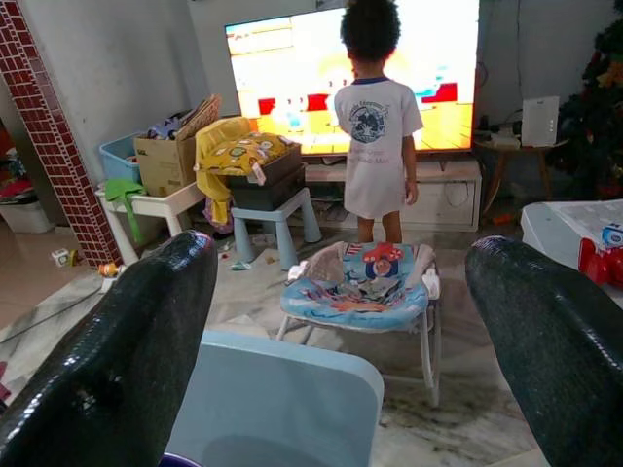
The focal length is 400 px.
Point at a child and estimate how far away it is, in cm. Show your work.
Pixel: (377, 111)
Opposite edges: (340, 125), (419, 117)
Apparent size = sqrt((419 - 340)^2 + (125 - 117)^2) = 79 px
Real size ≈ 25.1 cm
Distance = focal length * real size / apparent size = 400 * 25.1 / 79 = 127.1 cm
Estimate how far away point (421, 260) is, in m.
1.241
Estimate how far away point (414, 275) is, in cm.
113.7
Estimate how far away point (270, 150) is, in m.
1.611
